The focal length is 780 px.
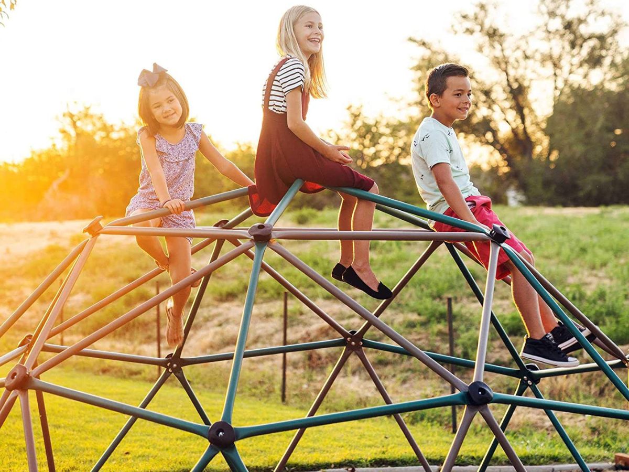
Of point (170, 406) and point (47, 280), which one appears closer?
point (47, 280)

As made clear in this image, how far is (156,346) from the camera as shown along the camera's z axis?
1431 cm

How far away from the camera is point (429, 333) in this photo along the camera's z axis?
12.6 meters

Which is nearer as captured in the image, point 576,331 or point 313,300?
point 576,331

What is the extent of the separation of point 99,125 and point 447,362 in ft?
91.4

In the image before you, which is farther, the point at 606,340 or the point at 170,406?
the point at 170,406

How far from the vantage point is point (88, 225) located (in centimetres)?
431

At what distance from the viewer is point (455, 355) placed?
11.8 meters

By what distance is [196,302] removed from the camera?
19.3ft

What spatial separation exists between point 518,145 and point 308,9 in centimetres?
2761

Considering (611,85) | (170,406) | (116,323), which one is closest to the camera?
(116,323)

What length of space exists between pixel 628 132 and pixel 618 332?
646 inches

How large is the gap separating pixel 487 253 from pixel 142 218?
1888 millimetres

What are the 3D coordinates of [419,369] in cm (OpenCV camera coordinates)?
(161, 205, 1196)

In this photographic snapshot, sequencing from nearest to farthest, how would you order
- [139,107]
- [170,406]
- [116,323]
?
1. [116,323]
2. [139,107]
3. [170,406]

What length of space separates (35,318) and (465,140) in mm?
18106

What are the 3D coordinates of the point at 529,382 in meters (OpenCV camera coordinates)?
(1.55, 1.06, 5.62)

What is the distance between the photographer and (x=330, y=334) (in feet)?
43.7

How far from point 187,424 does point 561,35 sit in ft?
92.3

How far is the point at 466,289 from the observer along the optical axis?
45.9 ft

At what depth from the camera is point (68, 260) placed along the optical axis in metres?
4.45

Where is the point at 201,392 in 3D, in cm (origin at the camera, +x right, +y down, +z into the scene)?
(-166, 229, 1145)

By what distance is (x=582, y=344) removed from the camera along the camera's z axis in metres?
3.91
